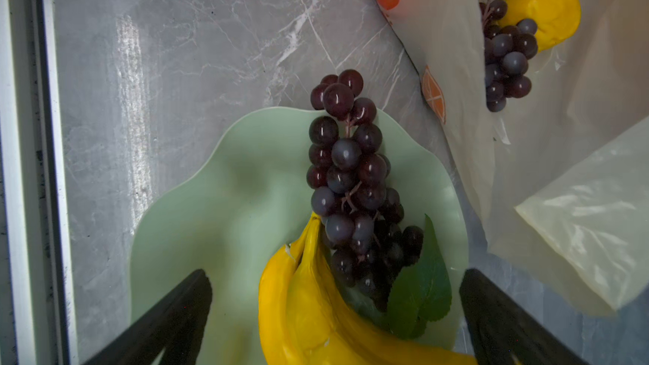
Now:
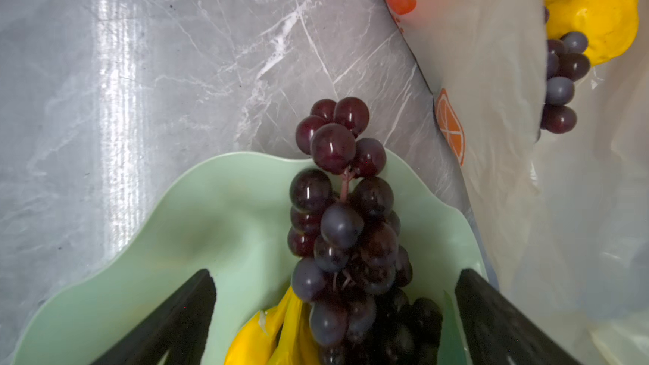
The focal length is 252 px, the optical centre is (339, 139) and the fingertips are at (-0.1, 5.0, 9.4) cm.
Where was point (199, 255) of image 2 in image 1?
[240, 195]
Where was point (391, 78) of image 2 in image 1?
[382, 63]
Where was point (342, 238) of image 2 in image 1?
[347, 159]
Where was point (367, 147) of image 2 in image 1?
[363, 103]
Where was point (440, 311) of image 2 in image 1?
[422, 232]
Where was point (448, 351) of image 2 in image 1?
[426, 255]
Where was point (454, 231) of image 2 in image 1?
[432, 170]
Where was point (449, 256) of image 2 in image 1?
[429, 192]
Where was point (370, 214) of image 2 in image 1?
[366, 147]
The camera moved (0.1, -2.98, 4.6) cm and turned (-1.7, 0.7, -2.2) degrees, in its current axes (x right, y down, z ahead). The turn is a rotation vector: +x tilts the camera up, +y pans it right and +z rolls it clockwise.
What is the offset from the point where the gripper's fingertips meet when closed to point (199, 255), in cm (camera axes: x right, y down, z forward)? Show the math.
Match in image 1: (240, 195)
Lens distortion: small
Corrected for the turn = (240, 195) rotated by (1.7, -0.7, 2.2) degrees = (235, 184)
Shift in y = 184 - 255 = -71 px
Pixels from centre = 184 - 139 = 45 px
Depth = (focal length · move down - pixels from centre · move ahead) / shift = (252 · (-2.98) - 45 · 4.6) / (-71) = (-750.96 - 207) / (-71) = -957.96 / (-71) = 13.5 cm
Right of the camera ≈ -7.5 cm
Down from the camera ≈ 5.9 cm
Offset = (right, down, depth) - fingertips = (-7.5, 5.9, 13.5) - (-0.1, 5.0, 9.4) = (-7.4, 0.9, 4.1) cm
Between the fingers? no
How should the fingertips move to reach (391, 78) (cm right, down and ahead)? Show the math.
Match in image 1: (382, 63)
Lens distortion: small, but non-square pixels can throw off triangulation
Depth by eye ≈ 20.0 cm
Right of the camera ≈ 4.2 cm
Down from the camera ≈ -4.5 cm
Offset = (right, down, depth) - fingertips = (4.2, -4.5, 20.0) - (-0.1, 5.0, 9.4) = (4.3, -9.5, 10.6) cm
Between the fingers? no
